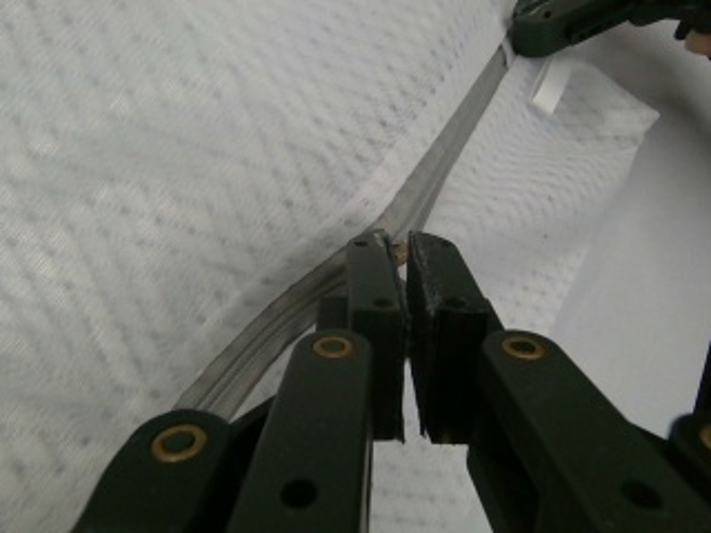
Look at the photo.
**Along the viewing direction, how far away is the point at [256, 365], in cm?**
11 cm

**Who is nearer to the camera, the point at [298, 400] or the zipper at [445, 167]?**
the point at [298, 400]

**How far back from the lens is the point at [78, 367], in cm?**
11 cm

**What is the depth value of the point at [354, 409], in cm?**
6 cm

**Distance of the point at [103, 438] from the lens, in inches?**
4 in

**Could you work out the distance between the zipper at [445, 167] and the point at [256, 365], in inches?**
4 in

